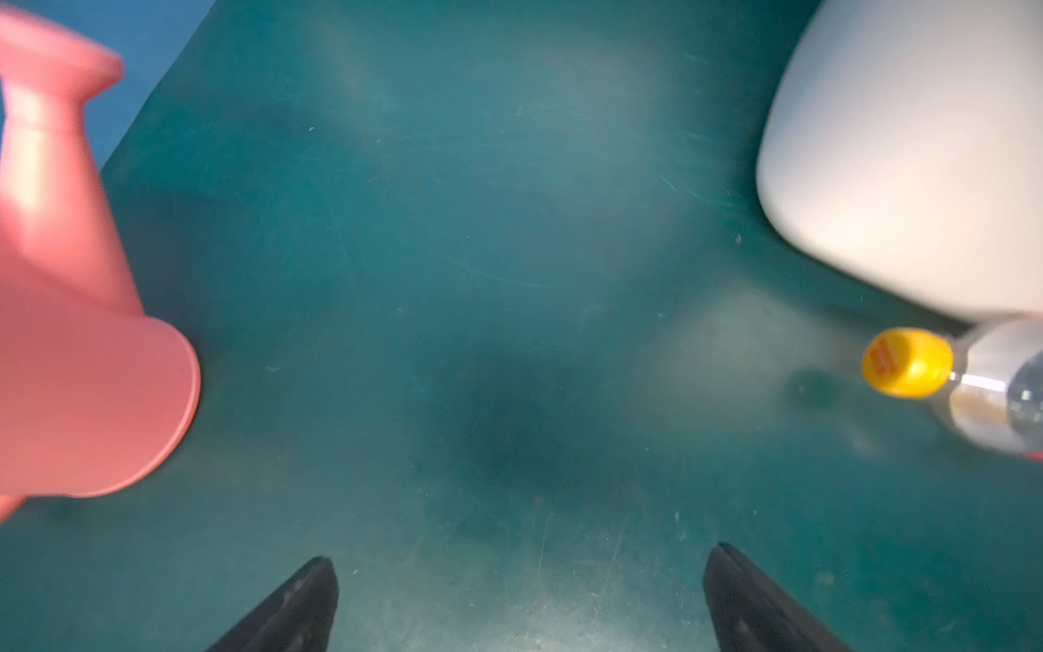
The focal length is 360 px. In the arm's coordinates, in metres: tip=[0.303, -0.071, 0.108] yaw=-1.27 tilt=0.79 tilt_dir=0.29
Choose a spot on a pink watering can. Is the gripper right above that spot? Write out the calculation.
Pink watering can: pixel (99, 370)
Where the gripper would land: (507, 523)
Offset right in the image ≈ -0.180 m
Offset up in the image ≈ 0.063 m
Image right, in the arm's axes = (cos(yaw), sin(yaw)) = (cos(-1.27), sin(-1.27)) = (0.296, -0.955)
Image up, in the arm's axes = (-sin(yaw), cos(yaw)) = (0.955, 0.296)
Move = offset right · image right + offset up · image up = -0.180 · (0.296, -0.955) + 0.063 · (0.955, 0.296) = (0.007, 0.191) m
Target = tip + move = (0.303, -0.071) + (0.007, 0.191) = (0.310, 0.120) m
Distance to move = √(0.007² + 0.191²) = 0.191 m
Lined up (within 0.02 m)? 0.191 ≥ 0.02, so no
